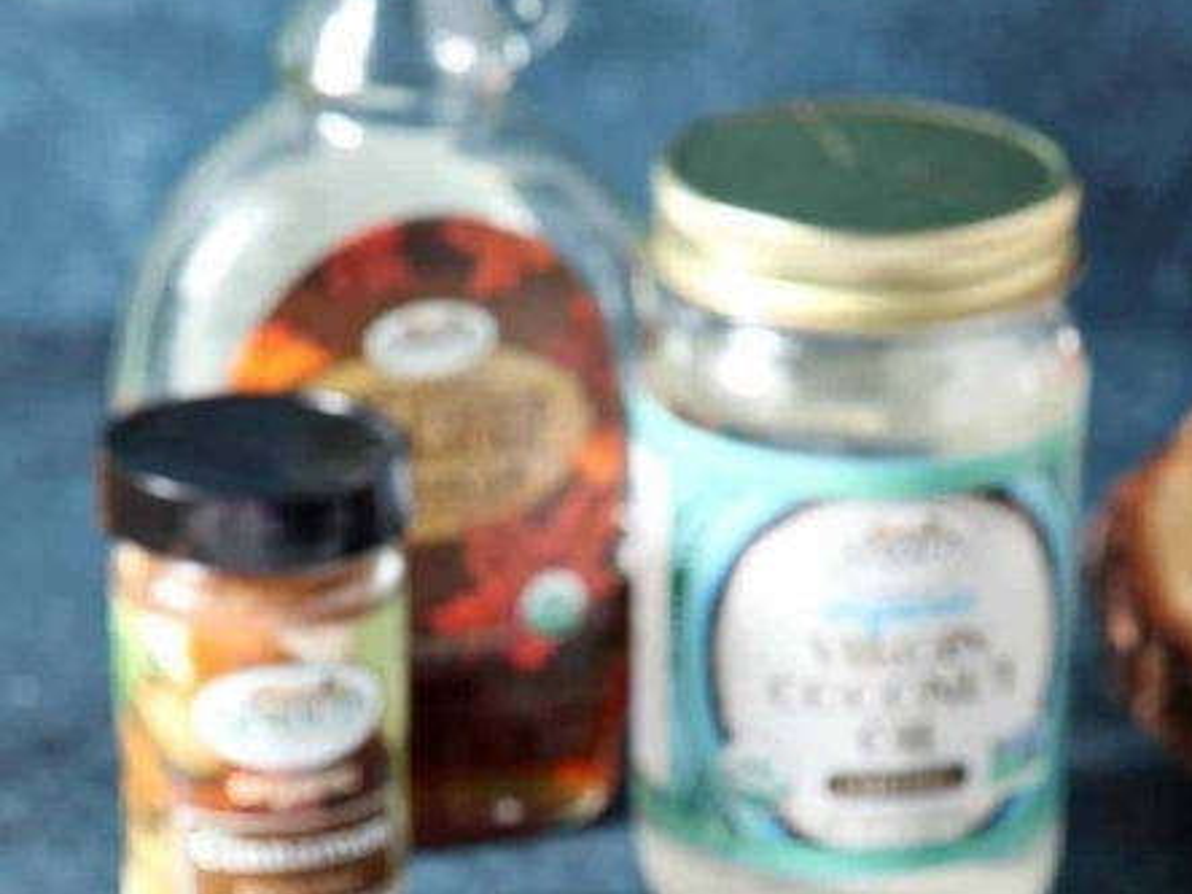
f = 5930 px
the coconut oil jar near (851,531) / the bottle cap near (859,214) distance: 5.2 cm
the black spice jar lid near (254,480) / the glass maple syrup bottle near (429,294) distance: 9.8 cm
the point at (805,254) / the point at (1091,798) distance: 17.9 cm
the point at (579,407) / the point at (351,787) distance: 11.1 cm
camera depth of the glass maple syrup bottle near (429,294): 102.9 cm
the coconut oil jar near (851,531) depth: 97.9 cm
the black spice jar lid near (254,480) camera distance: 94.3 cm
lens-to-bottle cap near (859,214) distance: 97.4 cm
